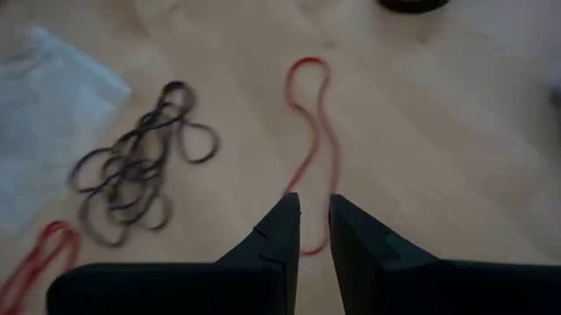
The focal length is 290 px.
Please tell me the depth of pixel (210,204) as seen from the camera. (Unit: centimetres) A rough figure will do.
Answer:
~20 cm
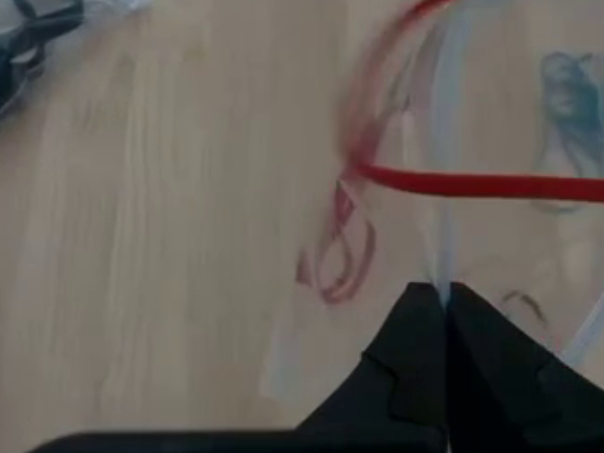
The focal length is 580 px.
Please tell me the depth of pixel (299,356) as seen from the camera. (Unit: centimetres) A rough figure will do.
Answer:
~31 cm
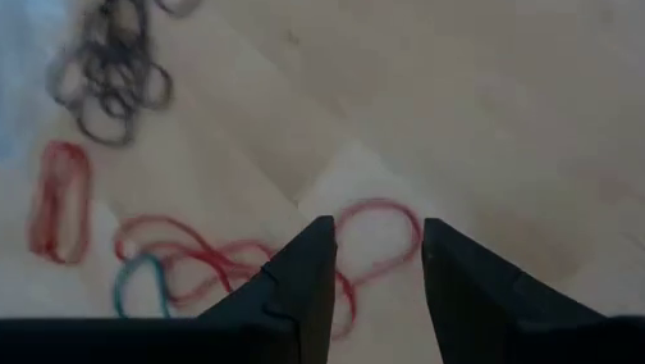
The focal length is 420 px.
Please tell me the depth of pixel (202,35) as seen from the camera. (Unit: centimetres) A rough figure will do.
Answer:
~23 cm
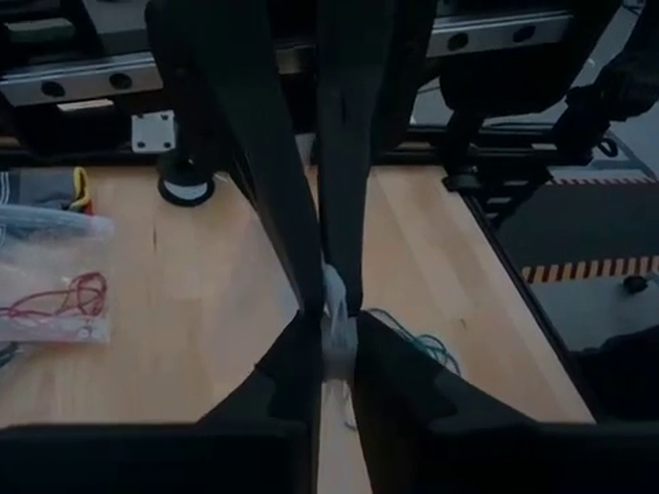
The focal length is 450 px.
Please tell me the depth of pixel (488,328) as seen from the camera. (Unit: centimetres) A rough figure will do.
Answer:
~51 cm
